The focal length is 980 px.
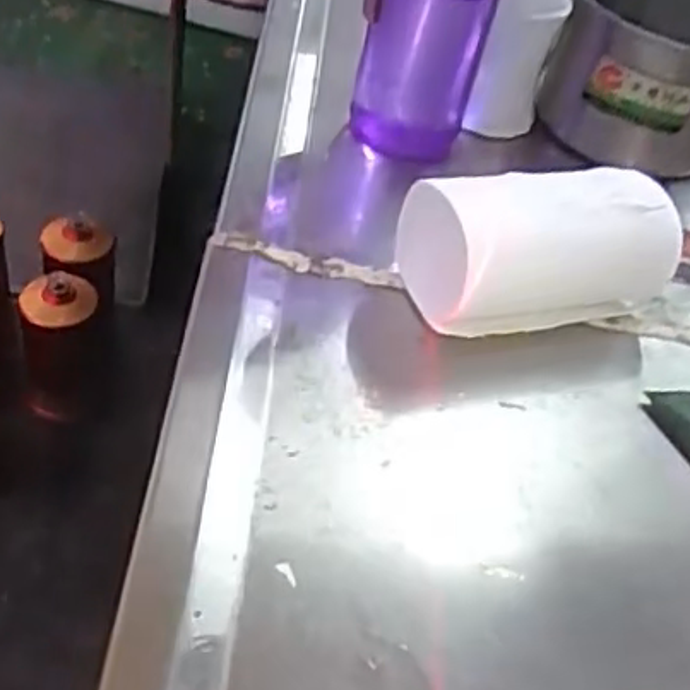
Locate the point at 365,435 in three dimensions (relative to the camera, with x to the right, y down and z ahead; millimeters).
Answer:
(9, 43, 453)

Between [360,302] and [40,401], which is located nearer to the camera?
[360,302]

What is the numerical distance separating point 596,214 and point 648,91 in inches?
6.13

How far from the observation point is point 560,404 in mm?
495

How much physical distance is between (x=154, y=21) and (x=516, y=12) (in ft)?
5.528

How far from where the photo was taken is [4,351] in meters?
1.063

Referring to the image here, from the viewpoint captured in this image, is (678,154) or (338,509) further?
(678,154)

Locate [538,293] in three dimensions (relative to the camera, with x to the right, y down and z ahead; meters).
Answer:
(0.099, -0.025, 0.516)

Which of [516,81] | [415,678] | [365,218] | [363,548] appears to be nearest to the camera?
[415,678]

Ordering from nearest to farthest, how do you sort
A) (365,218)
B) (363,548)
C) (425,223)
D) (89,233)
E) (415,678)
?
(415,678)
(363,548)
(425,223)
(365,218)
(89,233)

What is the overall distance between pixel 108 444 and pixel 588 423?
28.38 inches

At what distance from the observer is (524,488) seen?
445mm

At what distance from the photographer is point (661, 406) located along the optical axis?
19.66 inches

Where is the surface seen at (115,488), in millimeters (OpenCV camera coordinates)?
(-256, 161, 1069)

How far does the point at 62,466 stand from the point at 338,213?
23.60 inches

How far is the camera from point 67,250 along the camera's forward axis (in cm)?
113.6

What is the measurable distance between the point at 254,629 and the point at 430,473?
11.7 centimetres

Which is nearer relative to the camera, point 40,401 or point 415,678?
point 415,678

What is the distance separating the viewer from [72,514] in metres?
1.051

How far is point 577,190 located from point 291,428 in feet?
0.653

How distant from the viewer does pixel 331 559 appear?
1.311ft

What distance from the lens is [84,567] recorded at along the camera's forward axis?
1024mm

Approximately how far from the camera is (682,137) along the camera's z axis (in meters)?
0.643
